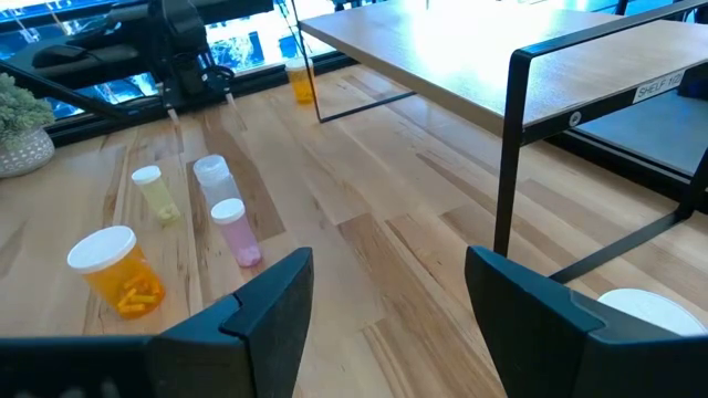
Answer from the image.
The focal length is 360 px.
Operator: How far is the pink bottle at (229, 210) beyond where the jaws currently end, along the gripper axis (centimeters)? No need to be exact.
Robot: ~18 centimeters
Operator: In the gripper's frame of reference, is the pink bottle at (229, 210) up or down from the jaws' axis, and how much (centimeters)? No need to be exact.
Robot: 5 centimeters down
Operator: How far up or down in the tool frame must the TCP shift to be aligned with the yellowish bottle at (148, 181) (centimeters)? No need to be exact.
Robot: 5 centimeters down
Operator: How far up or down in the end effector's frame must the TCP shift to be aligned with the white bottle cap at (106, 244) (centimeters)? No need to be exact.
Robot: 7 centimeters down
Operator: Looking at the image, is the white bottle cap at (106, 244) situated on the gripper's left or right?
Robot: left
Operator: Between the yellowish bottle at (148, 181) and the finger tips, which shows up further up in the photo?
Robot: the yellowish bottle at (148, 181)
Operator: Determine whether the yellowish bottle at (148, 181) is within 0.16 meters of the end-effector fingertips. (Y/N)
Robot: N
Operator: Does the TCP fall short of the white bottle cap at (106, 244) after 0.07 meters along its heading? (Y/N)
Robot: Y
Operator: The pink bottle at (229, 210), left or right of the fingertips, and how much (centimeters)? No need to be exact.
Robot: 12 centimeters to the left
